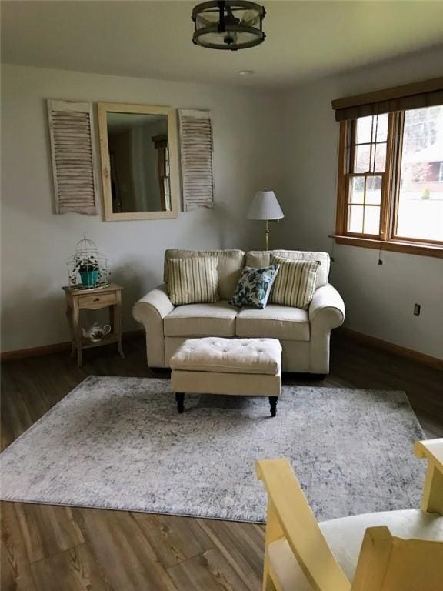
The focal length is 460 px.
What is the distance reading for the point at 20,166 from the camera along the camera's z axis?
3949 millimetres

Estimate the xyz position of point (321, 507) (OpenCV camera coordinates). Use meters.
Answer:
(0.46, 0.99, 2.16)

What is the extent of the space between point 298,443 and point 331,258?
8.21ft

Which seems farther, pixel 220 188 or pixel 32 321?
pixel 220 188

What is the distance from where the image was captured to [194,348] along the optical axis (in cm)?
308

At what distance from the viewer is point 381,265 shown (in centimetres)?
421

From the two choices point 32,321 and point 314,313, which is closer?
point 314,313

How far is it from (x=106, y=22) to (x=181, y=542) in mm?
2868

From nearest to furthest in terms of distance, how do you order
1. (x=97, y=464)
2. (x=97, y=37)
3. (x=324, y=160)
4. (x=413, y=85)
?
(x=97, y=464)
(x=97, y=37)
(x=413, y=85)
(x=324, y=160)

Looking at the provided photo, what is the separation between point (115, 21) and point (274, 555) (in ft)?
9.52

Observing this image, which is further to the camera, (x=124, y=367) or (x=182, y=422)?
(x=124, y=367)

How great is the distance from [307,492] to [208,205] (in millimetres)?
3309

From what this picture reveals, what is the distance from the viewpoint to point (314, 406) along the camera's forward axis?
3.16m

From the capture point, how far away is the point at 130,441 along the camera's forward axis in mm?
2748

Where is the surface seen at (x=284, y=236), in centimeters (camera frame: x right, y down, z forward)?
(74, -68, 538)

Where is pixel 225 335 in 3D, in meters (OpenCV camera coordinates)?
(0.03, 0.31, 3.59)

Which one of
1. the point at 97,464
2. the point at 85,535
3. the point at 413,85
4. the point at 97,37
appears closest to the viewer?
the point at 85,535

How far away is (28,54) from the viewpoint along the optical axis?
3.47m

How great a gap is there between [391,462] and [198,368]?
124 centimetres

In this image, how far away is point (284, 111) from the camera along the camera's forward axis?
204 inches

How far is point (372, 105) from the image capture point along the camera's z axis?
402 centimetres

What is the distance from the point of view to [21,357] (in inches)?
164

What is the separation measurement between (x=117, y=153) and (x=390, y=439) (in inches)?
131
